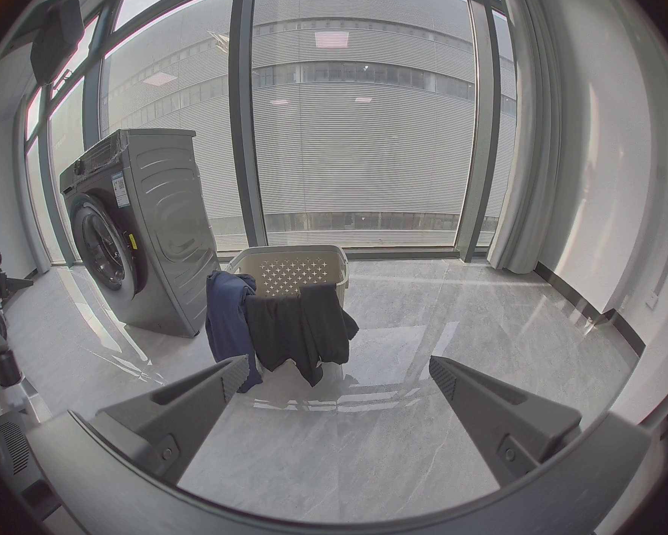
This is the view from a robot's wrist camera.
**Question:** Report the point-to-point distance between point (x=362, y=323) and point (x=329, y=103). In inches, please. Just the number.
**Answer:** 47.3

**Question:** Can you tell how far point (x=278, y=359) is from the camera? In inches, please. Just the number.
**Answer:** 23.2

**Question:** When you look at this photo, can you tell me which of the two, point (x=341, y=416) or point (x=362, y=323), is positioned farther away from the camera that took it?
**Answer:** point (x=362, y=323)

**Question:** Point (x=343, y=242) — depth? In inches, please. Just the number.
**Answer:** 54.7

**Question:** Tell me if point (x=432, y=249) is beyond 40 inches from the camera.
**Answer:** Yes.

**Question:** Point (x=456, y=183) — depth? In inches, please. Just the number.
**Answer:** 46.1

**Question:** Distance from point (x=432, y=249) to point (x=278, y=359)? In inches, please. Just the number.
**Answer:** 50.5

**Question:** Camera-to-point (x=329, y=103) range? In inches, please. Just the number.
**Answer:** 36.2

